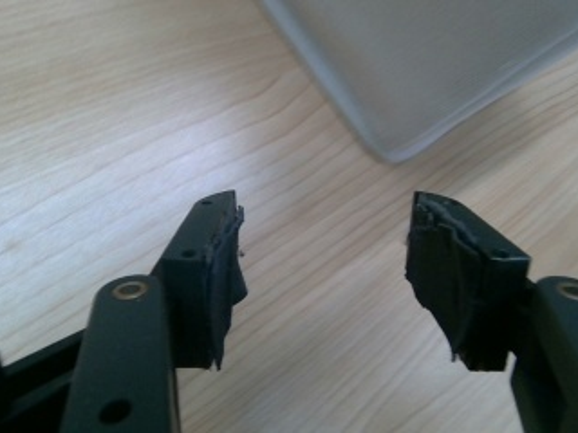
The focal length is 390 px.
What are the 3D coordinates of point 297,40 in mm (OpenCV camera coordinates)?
(3, -73, 162)

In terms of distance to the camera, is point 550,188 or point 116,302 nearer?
point 116,302

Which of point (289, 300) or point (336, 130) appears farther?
point (336, 130)

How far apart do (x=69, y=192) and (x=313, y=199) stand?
3.33 inches

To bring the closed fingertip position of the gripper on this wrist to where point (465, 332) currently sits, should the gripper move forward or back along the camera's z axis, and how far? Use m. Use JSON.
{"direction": "back", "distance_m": 0.036}

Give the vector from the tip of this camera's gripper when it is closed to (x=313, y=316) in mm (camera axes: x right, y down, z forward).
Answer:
(0, 30, 29)

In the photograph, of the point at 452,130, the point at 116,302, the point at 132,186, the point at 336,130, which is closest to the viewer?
the point at 116,302

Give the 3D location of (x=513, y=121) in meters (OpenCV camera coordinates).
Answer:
(0.113, -0.048, 0.196)

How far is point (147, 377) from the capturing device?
5.3 centimetres

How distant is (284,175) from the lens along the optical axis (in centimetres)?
15.0

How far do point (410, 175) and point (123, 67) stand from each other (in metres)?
0.12

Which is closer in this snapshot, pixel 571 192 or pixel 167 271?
pixel 167 271

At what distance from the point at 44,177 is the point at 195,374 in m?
0.08

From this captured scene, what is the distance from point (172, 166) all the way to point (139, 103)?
26 millimetres

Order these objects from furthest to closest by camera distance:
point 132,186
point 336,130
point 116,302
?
point 336,130
point 132,186
point 116,302

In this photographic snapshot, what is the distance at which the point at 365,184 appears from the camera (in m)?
0.16

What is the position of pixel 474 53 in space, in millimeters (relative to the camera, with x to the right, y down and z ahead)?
(52, -46, 110)

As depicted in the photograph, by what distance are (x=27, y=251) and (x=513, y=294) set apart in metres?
0.13

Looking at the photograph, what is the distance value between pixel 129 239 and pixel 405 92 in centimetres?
10.6

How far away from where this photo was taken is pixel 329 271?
0.483 ft

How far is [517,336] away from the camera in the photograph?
73 mm

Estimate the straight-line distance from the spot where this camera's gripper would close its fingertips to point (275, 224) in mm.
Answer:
35

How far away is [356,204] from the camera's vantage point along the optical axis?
15.7cm

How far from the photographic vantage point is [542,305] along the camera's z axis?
2.61 inches

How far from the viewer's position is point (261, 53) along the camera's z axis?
0.16m

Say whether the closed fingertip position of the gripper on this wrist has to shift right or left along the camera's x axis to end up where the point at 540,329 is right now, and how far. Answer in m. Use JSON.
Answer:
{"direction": "right", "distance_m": 0.033}

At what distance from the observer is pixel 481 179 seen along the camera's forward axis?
182 mm
